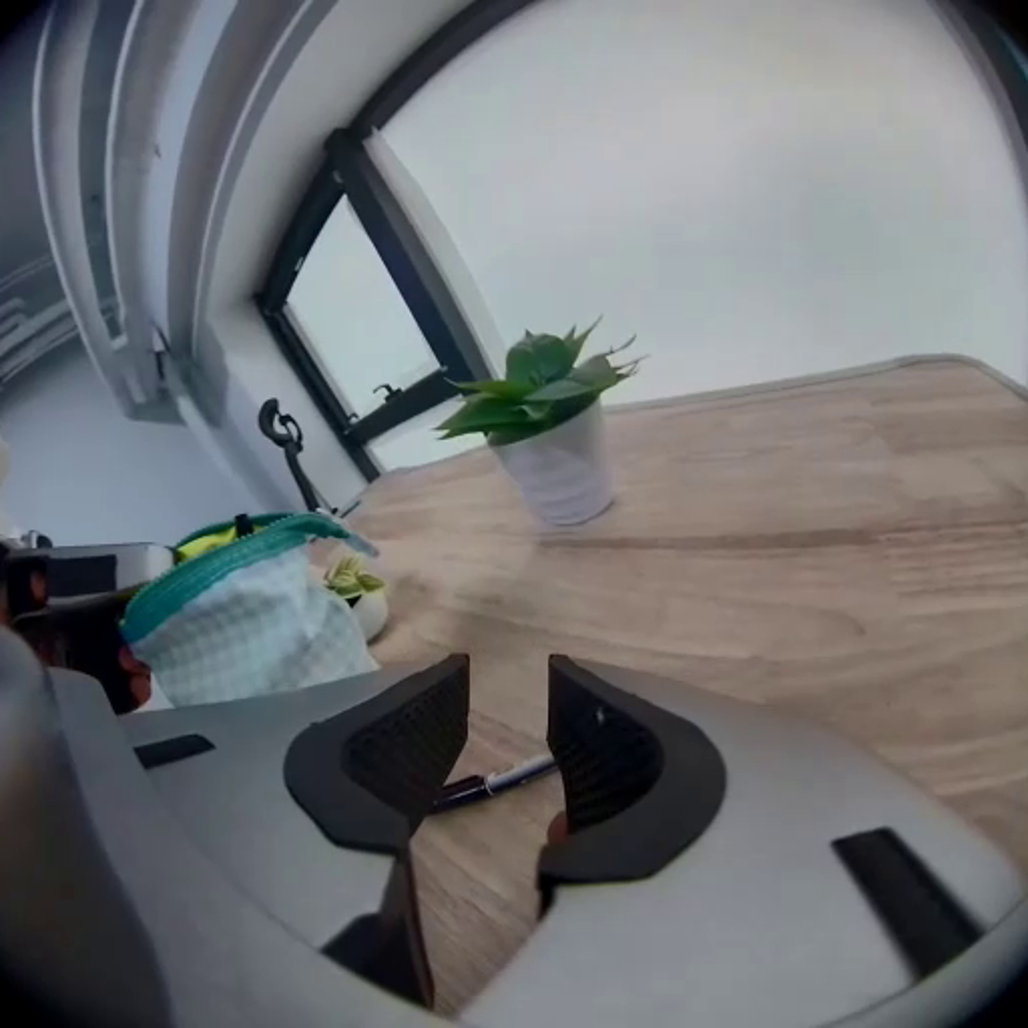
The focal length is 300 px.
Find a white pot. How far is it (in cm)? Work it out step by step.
Position in the image: (561, 472)
Opposite edges: (520, 492), (605, 455)
Span in the image = √((605 − 520)² + (492 − 455)²) = 93 px
Real span ≈ 7.6 cm
Distance = focal length × real span / span in the image = 300 × 7.6 / 93 = 24.5 cm
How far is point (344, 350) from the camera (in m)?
1.13
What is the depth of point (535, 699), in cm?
15.7
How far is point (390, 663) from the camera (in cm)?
23.4
